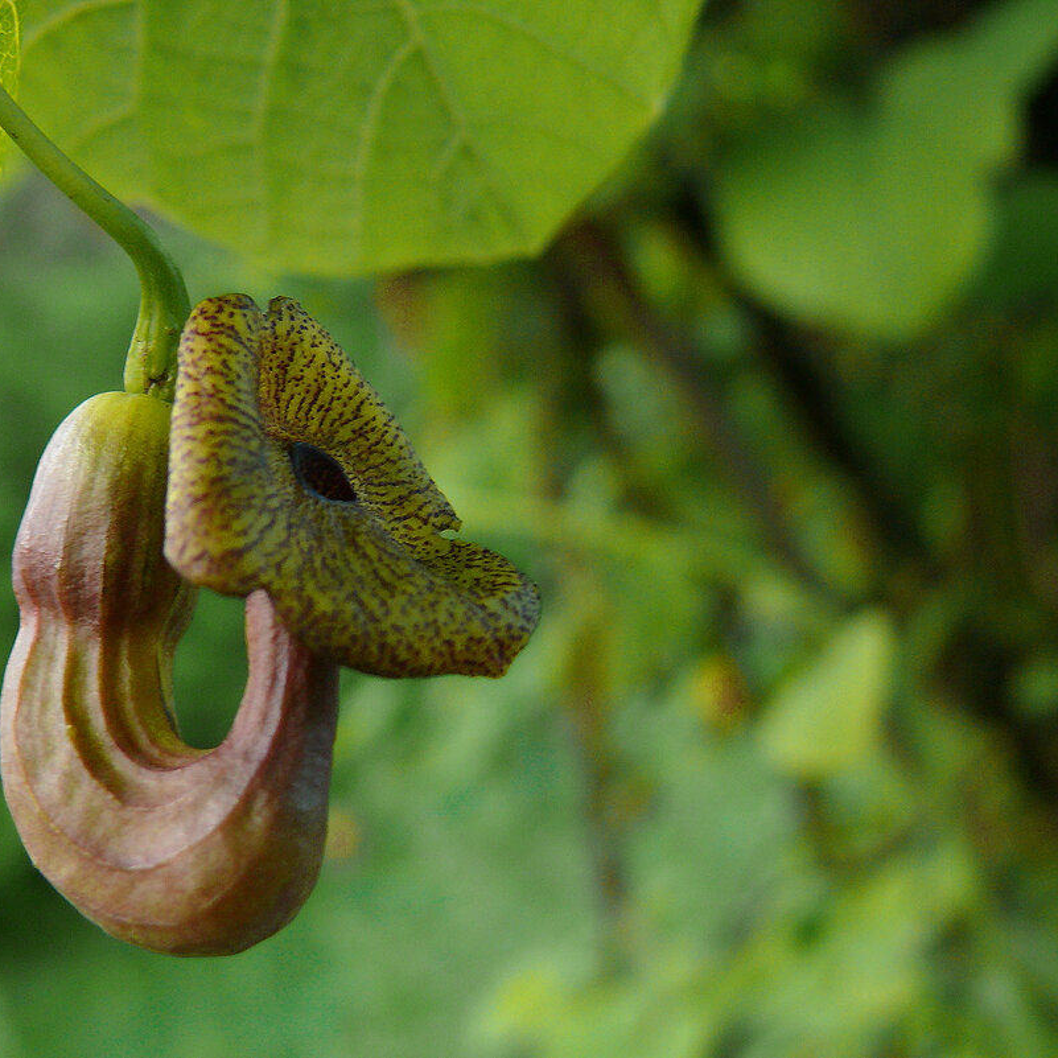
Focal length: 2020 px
the flower at column 324, row 503 measured length - 3.1 centimeters
